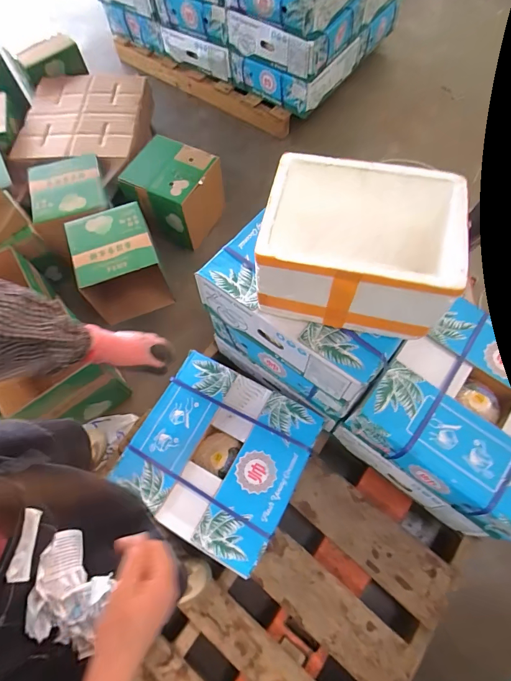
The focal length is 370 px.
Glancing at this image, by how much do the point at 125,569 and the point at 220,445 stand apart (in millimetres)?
663

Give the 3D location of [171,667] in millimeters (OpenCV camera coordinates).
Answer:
(-213, 831, 937)

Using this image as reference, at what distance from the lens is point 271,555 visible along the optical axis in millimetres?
1031

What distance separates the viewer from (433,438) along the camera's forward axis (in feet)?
2.706

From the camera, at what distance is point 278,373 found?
0.990m

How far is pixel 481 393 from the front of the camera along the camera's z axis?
89.6cm

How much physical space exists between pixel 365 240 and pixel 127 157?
46.92 inches

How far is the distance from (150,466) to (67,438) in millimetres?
311

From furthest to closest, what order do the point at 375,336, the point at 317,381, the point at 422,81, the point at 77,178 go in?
1. the point at 422,81
2. the point at 77,178
3. the point at 317,381
4. the point at 375,336

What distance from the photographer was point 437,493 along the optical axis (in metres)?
0.880

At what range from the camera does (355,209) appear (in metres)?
0.735

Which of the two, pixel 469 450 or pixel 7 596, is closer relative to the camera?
pixel 7 596

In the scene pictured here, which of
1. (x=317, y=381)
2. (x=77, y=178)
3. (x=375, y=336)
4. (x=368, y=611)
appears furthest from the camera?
(x=77, y=178)

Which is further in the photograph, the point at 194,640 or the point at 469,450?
the point at 194,640

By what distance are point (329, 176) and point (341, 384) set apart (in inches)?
16.55

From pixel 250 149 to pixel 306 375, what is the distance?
137.2 cm

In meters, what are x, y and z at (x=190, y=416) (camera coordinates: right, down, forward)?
(-0.180, 0.211, 1.022)

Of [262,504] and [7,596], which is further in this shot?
[262,504]

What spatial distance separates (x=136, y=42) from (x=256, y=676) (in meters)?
2.747

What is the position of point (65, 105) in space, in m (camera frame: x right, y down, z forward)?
(-0.825, -1.019, 1.599)

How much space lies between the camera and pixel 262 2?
1.431m

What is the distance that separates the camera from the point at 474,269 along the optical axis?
121.1cm

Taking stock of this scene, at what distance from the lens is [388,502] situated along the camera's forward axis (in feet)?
3.496
